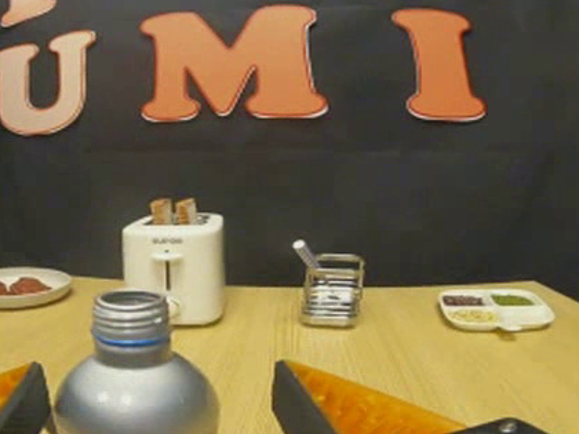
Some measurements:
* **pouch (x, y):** Pouch not found
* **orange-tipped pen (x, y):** Not found
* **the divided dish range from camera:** 22.0 inches
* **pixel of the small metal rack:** [331, 291]
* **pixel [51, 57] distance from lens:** 31.1 inches
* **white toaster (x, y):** [173, 266]
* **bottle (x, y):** [137, 418]
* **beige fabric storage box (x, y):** Not in the image
